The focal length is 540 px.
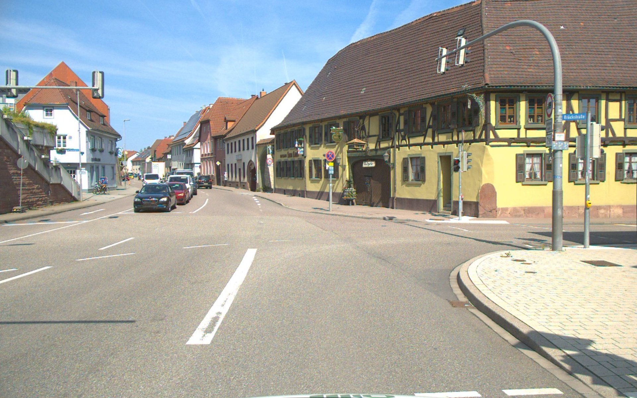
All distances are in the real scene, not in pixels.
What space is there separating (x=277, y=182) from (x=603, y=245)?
3837cm

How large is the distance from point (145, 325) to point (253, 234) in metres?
11.9

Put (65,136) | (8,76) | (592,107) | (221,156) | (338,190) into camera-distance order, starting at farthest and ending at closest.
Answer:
1. (221,156)
2. (65,136)
3. (338,190)
4. (592,107)
5. (8,76)

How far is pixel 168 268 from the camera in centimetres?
1092

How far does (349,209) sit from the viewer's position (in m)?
34.0

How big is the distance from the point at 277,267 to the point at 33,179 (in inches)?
1075

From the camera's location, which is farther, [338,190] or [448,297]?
[338,190]

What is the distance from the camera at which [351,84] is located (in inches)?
1613

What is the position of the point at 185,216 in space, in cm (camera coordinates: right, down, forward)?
(-719, 102, 2790)

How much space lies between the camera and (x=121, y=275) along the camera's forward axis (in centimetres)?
994

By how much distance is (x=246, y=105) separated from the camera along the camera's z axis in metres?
78.6

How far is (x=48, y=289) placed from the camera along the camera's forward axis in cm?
841

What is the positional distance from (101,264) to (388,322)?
288 inches

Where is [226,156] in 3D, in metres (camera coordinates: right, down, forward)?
(-12.87, -5.00, 71.15)

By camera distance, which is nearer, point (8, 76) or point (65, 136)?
point (8, 76)

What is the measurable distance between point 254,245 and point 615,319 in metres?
10.3

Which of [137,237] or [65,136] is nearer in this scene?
[137,237]

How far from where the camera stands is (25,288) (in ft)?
27.5

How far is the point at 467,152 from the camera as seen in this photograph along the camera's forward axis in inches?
1135

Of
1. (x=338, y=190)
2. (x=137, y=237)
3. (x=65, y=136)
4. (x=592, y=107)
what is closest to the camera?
(x=137, y=237)

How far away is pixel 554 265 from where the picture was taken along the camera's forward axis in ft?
34.7

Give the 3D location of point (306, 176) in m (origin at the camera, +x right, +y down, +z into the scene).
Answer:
(-1.42, -1.51, 43.87)

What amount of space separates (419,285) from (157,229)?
1408cm
